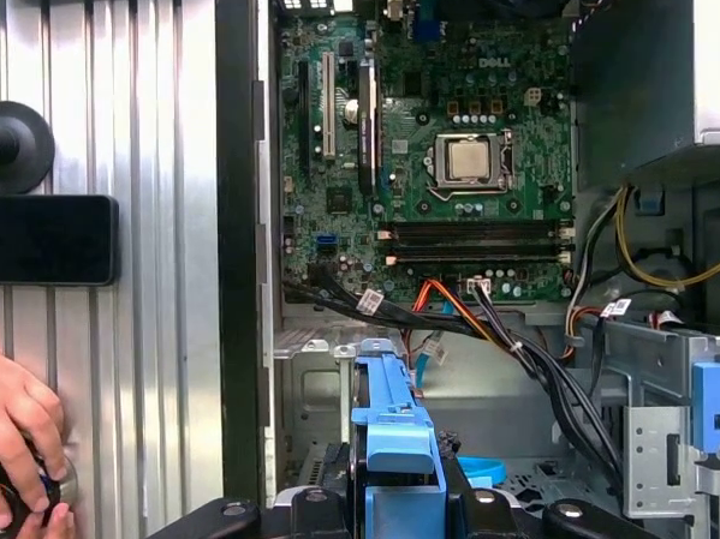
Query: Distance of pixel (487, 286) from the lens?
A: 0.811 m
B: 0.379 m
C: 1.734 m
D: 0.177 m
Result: B
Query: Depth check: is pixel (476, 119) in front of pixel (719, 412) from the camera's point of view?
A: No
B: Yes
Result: A
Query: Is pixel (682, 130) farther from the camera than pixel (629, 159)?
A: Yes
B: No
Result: B
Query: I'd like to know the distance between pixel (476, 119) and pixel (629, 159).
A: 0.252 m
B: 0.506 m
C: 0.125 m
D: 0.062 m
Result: C
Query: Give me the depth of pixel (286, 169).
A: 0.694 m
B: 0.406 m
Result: B
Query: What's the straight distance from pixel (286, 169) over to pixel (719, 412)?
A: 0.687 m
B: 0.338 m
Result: B
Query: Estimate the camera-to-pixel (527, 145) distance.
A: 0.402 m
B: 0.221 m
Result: A
